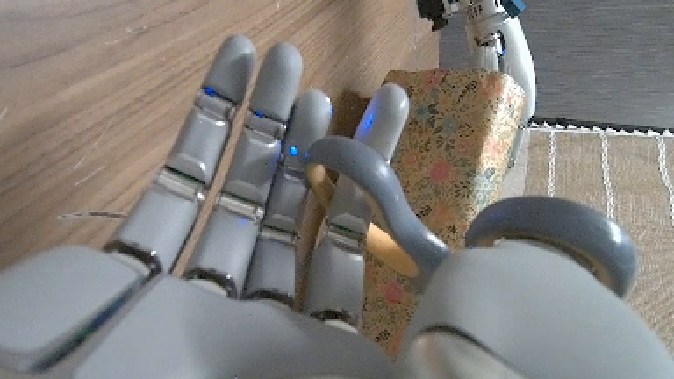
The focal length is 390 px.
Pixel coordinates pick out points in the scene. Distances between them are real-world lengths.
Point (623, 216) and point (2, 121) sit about 94.5cm from each other.
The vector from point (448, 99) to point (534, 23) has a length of 170.2cm.
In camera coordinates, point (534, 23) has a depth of 181.0cm.
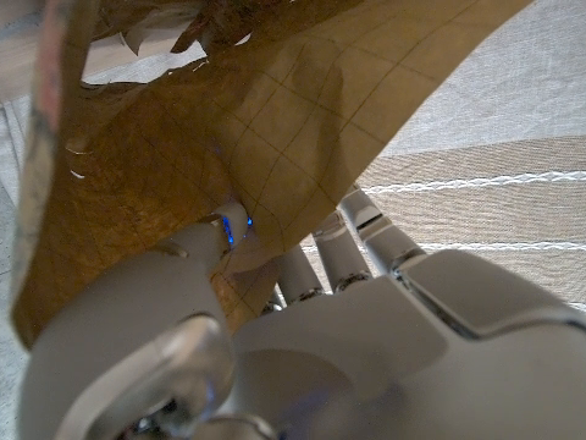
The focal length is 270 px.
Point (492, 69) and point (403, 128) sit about 12.6cm from each other.
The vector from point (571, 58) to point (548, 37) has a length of 3.9cm.
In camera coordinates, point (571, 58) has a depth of 38.2cm.
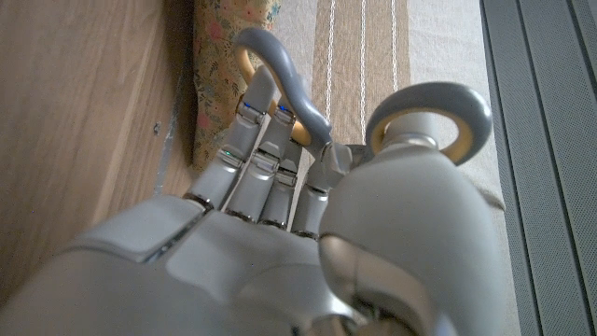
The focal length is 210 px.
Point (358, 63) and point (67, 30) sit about 67.0cm from each other.
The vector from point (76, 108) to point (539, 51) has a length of 191.8cm.
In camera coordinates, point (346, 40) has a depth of 68.5cm.
